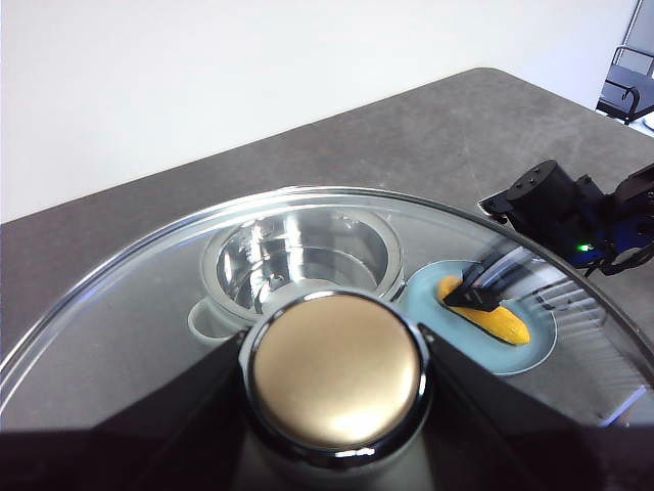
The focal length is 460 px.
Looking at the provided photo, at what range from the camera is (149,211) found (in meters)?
0.807

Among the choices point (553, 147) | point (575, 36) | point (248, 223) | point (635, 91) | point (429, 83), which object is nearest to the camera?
point (248, 223)

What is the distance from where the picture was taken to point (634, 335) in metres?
0.165

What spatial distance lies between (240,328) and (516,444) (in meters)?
0.141

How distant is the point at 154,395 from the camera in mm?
91

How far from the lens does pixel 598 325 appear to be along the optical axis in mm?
178

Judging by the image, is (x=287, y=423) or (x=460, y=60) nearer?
(x=287, y=423)

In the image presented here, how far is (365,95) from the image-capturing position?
1.066 metres

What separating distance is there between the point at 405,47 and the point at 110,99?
62.9cm

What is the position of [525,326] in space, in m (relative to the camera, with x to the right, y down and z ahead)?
(0.239, 0.101, 0.584)

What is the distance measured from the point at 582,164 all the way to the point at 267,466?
3.062ft

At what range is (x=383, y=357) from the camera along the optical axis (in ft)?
0.319

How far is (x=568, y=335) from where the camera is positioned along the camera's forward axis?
0.598 meters

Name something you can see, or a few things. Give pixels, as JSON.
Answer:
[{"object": "lid", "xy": [154, 297]}]

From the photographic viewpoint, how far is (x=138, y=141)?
847 mm

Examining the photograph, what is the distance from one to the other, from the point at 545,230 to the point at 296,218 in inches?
13.60

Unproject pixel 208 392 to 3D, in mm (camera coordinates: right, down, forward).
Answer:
(-25, 29, 92)

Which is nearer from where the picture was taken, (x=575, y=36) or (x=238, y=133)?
(x=238, y=133)
